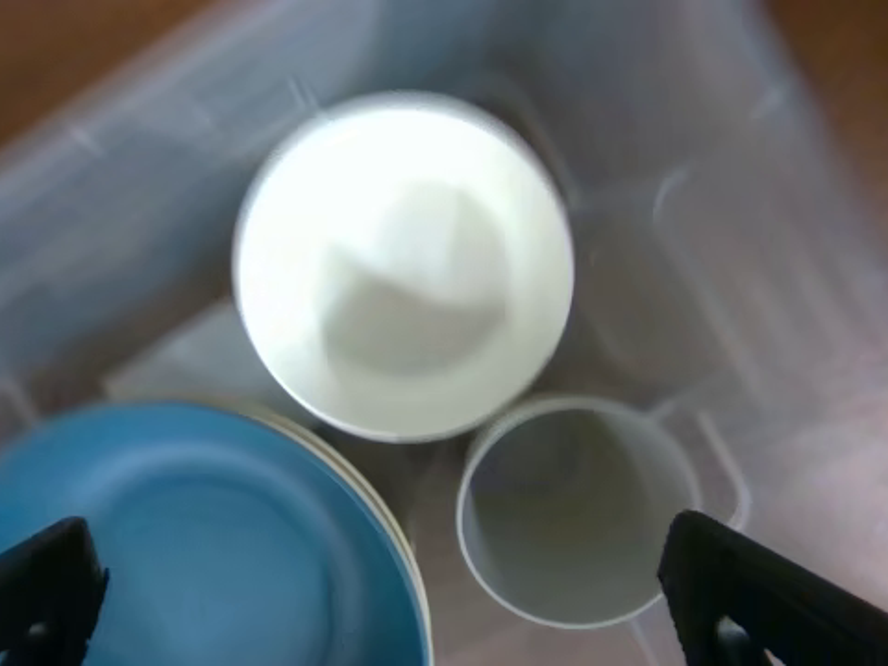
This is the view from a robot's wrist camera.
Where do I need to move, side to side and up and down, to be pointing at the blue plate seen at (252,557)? Approximately 2.4 inches left and 5.4 inches down.
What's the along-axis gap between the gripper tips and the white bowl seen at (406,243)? Something like 6.6 inches.
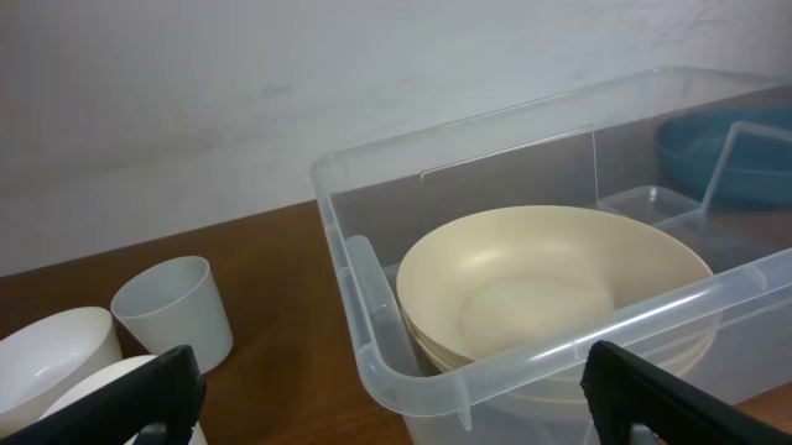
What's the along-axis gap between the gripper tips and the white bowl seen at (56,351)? Something like 8.2 inches.
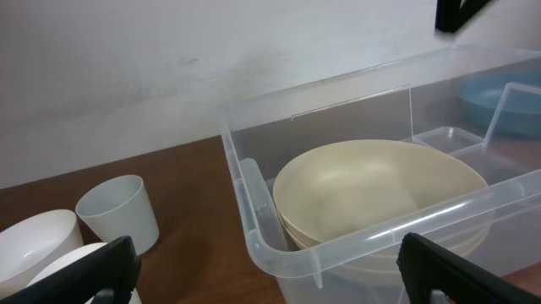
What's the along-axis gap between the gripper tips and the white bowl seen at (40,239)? Something like 8.2 inches.
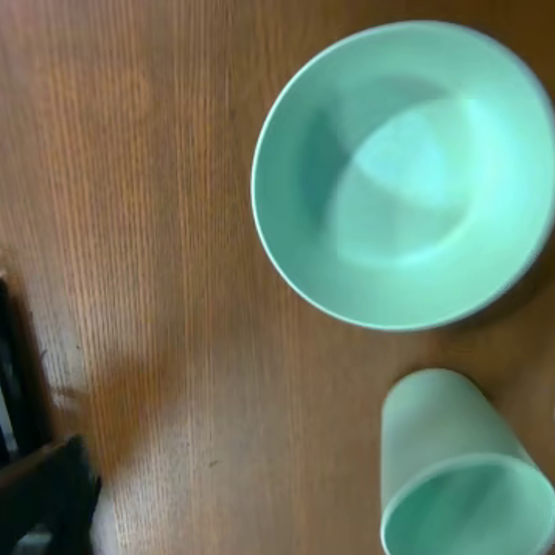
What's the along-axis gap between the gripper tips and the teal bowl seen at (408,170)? Something like 6.6 inches.
